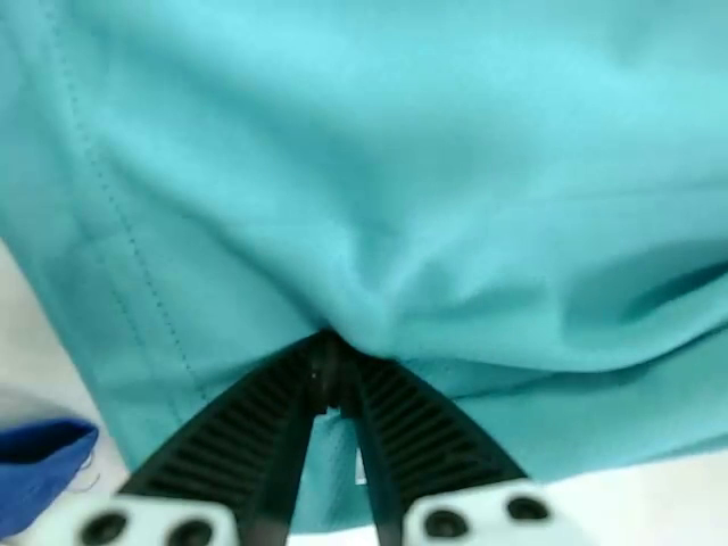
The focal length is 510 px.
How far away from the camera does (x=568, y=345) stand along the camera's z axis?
0.121 m

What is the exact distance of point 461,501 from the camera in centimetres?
7.7

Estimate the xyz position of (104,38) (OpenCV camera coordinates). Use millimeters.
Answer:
(-50, -46, 100)

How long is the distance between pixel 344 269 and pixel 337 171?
0.021 m

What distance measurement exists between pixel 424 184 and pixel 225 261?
0.047 meters

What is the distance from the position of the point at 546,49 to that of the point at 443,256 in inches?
1.85

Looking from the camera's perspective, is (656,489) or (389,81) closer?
(389,81)

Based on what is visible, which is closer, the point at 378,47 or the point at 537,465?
the point at 378,47

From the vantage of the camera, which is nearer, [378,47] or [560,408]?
[378,47]

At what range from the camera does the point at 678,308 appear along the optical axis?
0.123 m

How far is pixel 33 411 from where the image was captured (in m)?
0.126

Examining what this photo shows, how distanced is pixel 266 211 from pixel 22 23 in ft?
0.190

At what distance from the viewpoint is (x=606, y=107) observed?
0.353ft

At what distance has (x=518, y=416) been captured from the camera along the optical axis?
0.419ft

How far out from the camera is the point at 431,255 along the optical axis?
0.113 meters

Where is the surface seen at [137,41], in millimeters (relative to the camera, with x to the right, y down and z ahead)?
(-43, -45, 99)

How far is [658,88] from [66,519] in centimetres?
13.1

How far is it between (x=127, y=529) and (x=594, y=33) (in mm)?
121

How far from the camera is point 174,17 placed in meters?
0.096

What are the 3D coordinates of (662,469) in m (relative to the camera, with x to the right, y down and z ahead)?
(0.079, 0.051, 0.135)

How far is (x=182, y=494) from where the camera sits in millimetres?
79
